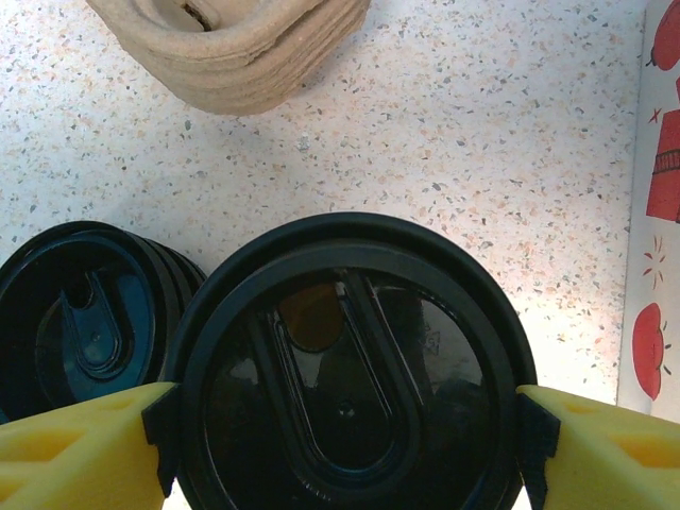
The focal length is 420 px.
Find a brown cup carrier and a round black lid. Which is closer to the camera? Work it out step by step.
Brown cup carrier: pixel (235, 57), depth: about 13.9 cm
Round black lid: pixel (351, 356), depth: about 9.2 cm
Depths: 9.2 < 13.9
Closer: round black lid
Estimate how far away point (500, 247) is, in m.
0.207
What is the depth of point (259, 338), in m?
0.091
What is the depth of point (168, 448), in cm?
8.6
